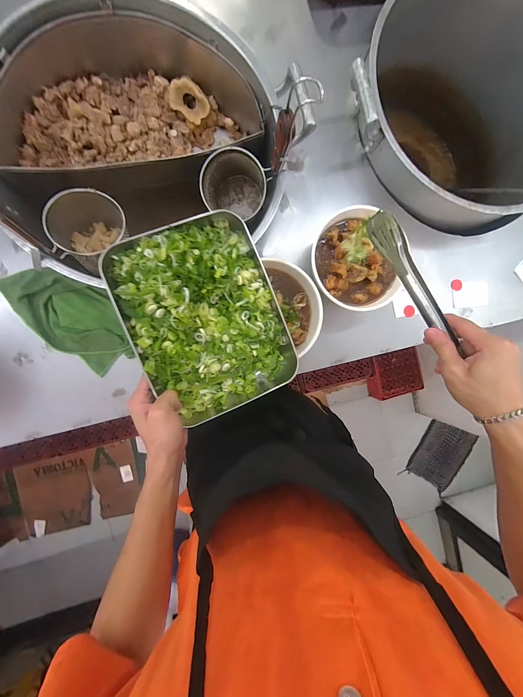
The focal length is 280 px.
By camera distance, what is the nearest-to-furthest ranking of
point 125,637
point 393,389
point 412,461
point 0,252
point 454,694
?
point 454,694
point 125,637
point 0,252
point 393,389
point 412,461

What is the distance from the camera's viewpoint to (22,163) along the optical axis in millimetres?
478

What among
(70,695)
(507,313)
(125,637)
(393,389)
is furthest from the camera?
(393,389)

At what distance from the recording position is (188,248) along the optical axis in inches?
14.05

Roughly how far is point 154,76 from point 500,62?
0.778 meters

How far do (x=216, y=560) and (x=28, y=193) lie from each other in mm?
607

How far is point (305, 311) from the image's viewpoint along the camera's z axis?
0.489 m

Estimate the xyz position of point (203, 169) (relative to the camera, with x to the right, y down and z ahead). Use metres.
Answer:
(-0.102, -0.316, 0.487)

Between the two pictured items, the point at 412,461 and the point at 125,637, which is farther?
the point at 412,461

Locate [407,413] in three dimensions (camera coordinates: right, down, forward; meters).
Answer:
(0.874, 0.388, 1.645)

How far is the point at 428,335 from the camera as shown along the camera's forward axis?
0.355 metres

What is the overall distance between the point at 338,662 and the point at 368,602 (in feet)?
0.155

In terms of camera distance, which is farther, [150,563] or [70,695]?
[150,563]

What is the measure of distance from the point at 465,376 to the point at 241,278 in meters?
0.296

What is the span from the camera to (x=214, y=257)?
36.5 cm

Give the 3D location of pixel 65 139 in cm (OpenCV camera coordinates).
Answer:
(-36.6, -39.1, 51.5)

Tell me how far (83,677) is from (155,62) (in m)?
0.914

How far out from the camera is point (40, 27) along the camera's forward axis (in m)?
0.424

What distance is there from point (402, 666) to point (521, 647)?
0.086 metres

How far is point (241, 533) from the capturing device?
0.890 ft

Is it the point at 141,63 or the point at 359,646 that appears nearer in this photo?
the point at 359,646

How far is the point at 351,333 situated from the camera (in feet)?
1.797

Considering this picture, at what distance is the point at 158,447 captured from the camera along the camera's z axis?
13.02 inches
